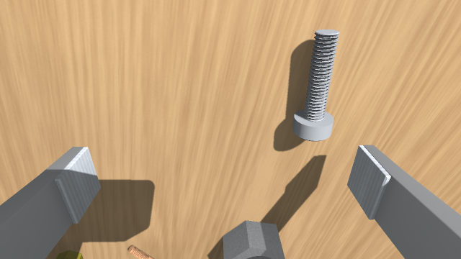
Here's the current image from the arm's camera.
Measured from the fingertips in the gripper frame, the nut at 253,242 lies 14 mm right, 52 mm down and 4 mm forward.
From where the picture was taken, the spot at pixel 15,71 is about 90 mm away.
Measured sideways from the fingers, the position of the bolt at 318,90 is 34 mm right.
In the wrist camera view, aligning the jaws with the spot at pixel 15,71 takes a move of 75 mm left and 37 mm up.
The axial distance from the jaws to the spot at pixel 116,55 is 10 mm.
